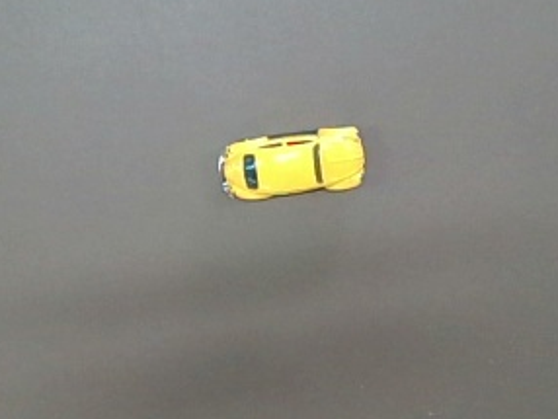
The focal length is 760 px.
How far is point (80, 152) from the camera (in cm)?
58.4
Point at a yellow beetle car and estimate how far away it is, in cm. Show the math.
Location: (315, 160)
Endpoints: (219, 172), (362, 156)
Size in pixels = sqrt((362 - 219)^2 + (172 - 156)^2) = 144 px
Physical size ≈ 10.8 cm
Distance = focal length * physical size / size in pixels = 760 * 10.8 / 144 = 57.0 cm
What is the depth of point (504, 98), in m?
0.578
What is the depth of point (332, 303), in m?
0.605
